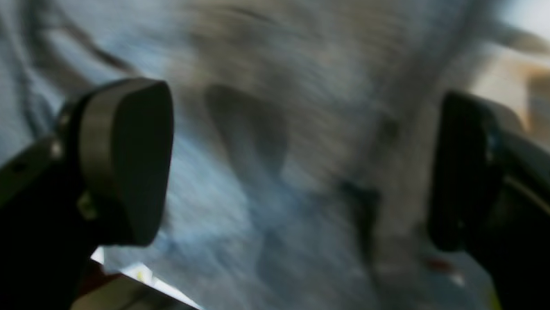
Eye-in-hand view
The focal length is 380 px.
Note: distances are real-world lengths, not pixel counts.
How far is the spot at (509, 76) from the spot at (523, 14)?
They're about 1.9 cm apart.
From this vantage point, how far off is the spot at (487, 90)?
Depth: 8.1 cm.
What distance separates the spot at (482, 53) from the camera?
It's roughly 7.9 cm from the lens.
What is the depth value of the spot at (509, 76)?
Around 8.2 cm.
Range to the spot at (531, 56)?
Approximately 8.9 cm.
